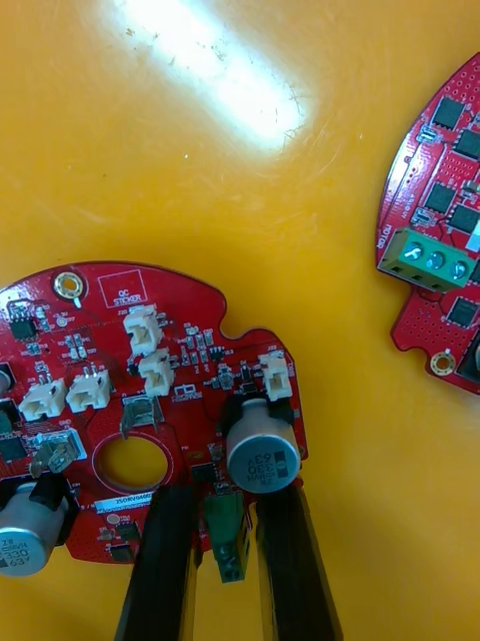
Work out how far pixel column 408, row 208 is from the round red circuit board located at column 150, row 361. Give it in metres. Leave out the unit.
0.071
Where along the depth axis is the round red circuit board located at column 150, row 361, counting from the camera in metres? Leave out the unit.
0.086
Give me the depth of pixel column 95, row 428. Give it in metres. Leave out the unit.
0.099
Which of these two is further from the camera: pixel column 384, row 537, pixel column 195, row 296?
pixel column 384, row 537
